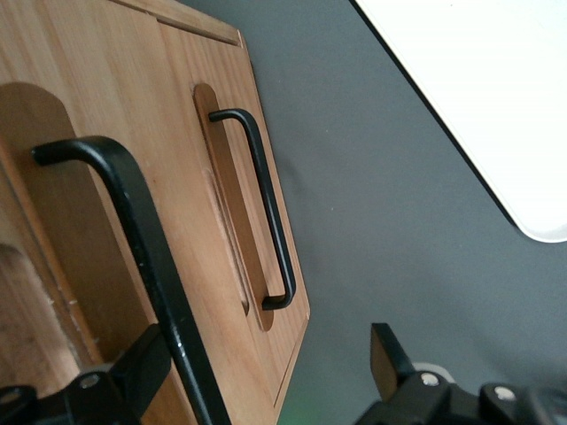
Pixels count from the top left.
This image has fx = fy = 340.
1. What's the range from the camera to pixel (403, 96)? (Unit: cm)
33.5 centimeters.
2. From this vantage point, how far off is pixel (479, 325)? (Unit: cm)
39.6 centimeters.
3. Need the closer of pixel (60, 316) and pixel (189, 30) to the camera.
Pixel (60, 316).
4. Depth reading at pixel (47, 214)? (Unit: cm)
11.8 centimeters.
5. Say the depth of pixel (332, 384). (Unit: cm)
48.4 centimeters.
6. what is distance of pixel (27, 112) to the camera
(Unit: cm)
11.7 centimeters.
